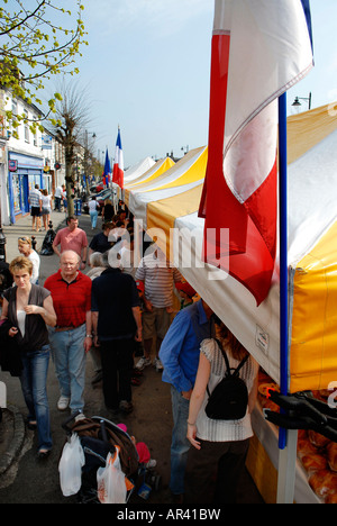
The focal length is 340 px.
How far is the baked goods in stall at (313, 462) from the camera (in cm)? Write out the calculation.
Endpoints: (301, 463), (327, 463)
Real span ≈ 17.8 cm
Span in the image = 327 - 301 = 26 px
Distance from the camera = focal length * real span / span in the image = 340 * 17.8 / 26 = 232.8 cm
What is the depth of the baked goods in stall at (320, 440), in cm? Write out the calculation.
Endpoints: (307, 432), (328, 444)
Real span ≈ 17.1 cm
Span in the image = sqrt((328 - 307)^2 + (444 - 432)^2) = 24 px
Distance from the camera = focal length * real span / span in the image = 340 * 17.1 / 24 = 242.3 cm
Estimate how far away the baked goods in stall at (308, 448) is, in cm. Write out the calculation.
Endpoints: (300, 439), (300, 459)
Real span ≈ 14.5 cm
Span in the image = 459 - 439 = 20 px
Distance from the camera = focal length * real span / span in the image = 340 * 14.5 / 20 = 246.5 cm
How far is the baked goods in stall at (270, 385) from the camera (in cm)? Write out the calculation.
Endpoints: (261, 370), (262, 408)
Real span ≈ 33.7 cm
Span in the image = sqrt((262 - 261)^2 + (408 - 370)^2) = 38 px
Distance from the camera = focal length * real span / span in the image = 340 * 33.7 / 38 = 301.5 cm
